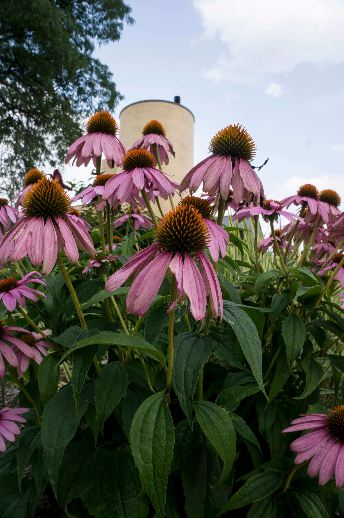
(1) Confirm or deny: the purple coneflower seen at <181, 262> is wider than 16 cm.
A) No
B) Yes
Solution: A) No
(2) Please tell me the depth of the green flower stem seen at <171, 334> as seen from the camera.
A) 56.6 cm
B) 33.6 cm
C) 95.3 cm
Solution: B) 33.6 cm
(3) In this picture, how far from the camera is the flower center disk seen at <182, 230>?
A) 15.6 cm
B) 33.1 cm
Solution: B) 33.1 cm
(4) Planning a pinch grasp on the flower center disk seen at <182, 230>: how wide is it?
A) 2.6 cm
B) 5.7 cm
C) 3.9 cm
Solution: C) 3.9 cm
